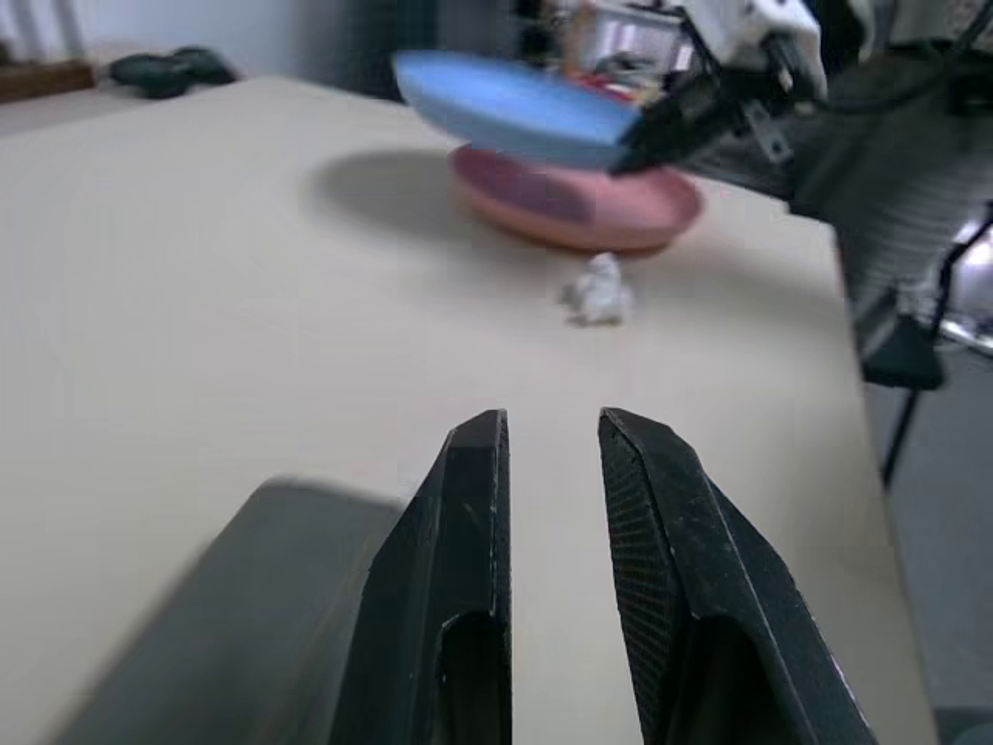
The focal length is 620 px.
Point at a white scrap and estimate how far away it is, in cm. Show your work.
Pixel: (598, 298)
Opposite edges: (586, 272), (610, 323)
Apparent size = sqrt((610 - 586)^2 + (323 - 272)^2) = 56 px
Actual size ≈ 3.3 cm
Distance = focal length * actual size / apparent size = 620 * 3.3 / 56 = 36.5 cm
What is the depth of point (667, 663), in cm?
6.2
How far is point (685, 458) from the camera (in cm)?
7.7
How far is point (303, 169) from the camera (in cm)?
45.6
